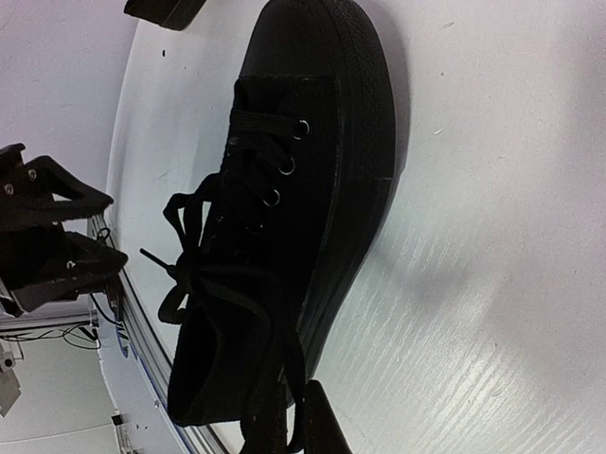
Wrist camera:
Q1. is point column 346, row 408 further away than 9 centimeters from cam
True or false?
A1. true

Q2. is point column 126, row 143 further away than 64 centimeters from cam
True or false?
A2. false

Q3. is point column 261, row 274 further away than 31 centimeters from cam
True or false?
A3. false

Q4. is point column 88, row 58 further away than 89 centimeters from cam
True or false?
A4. false

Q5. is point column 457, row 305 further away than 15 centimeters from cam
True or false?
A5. false

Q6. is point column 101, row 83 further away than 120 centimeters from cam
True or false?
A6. false

